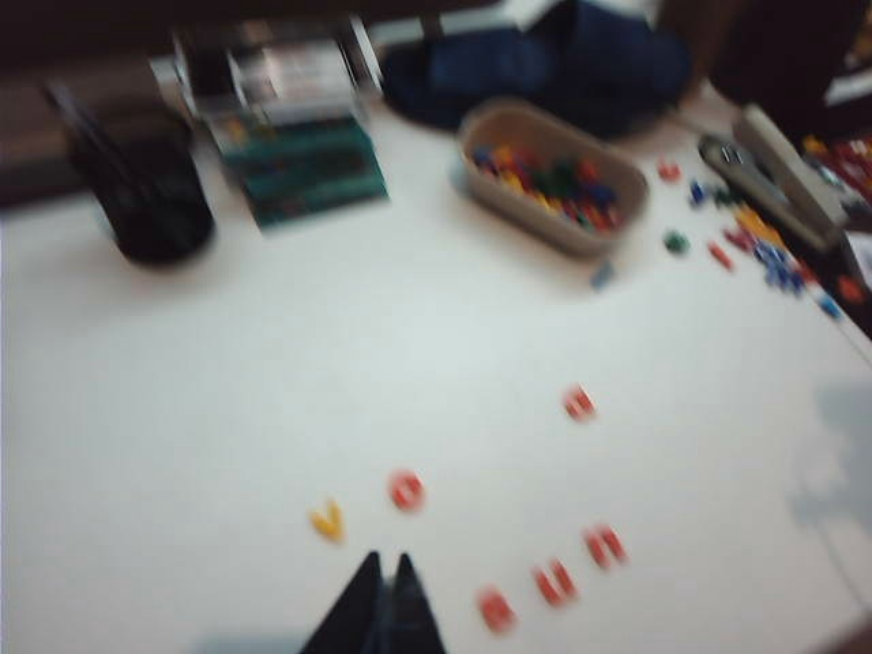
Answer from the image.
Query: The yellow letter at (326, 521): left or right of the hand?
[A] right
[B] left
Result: [B]
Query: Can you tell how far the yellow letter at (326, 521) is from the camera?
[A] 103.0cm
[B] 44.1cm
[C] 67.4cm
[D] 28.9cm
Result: [B]
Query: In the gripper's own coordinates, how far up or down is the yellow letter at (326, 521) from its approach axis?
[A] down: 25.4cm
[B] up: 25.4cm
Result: [A]
